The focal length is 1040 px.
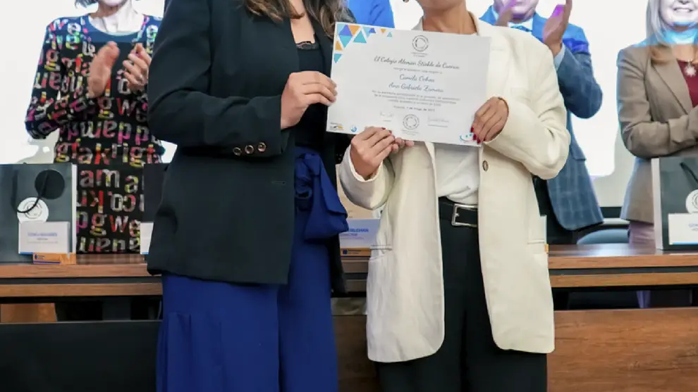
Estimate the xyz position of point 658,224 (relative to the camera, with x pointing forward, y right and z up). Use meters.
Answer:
(2.49, 0.74, -0.07)

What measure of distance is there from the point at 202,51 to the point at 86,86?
49.5 inches

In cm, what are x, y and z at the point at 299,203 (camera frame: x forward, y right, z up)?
(176, -8, -1)

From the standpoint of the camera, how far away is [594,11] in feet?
14.5

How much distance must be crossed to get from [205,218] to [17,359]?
0.84 metres

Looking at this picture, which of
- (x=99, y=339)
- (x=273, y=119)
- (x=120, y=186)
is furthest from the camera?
(x=120, y=186)

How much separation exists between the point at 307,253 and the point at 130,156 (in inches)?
48.8

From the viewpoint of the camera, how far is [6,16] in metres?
4.29

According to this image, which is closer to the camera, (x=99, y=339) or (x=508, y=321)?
(x=508, y=321)

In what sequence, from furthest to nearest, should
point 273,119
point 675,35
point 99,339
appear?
point 675,35 > point 99,339 > point 273,119

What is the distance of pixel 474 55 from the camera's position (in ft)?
5.99

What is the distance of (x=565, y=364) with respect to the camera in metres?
2.40

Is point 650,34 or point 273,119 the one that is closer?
point 273,119

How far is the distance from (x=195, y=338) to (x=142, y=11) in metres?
2.87

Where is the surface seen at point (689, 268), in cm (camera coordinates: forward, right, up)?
(229, 74, -16)

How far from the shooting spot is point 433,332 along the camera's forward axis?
73.7 inches

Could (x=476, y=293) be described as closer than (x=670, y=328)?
Yes

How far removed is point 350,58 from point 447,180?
323 mm

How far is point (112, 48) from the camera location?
2.76m

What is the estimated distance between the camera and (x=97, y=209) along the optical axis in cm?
277

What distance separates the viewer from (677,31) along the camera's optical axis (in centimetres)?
320

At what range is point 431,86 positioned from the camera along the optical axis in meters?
1.83

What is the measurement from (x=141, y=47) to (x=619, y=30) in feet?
8.11
